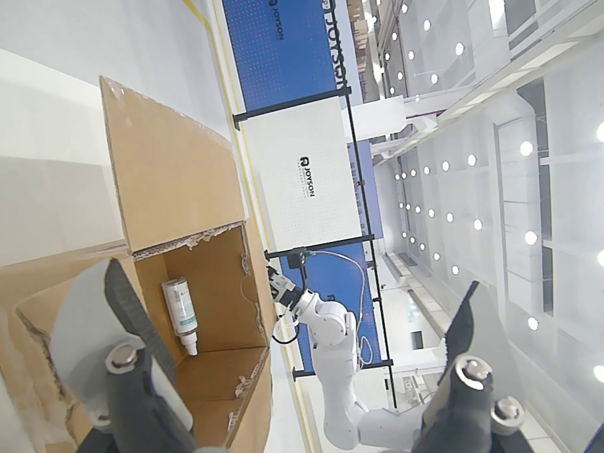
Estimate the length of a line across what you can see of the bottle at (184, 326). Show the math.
True span ≈ 13.6 cm
Opposite edges: (173, 279), (192, 355)
Span in pixels = √((192 - 173)² + (355 - 279)²) = 78 px
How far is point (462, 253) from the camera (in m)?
6.638
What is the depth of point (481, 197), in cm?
580.7
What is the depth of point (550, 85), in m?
4.151
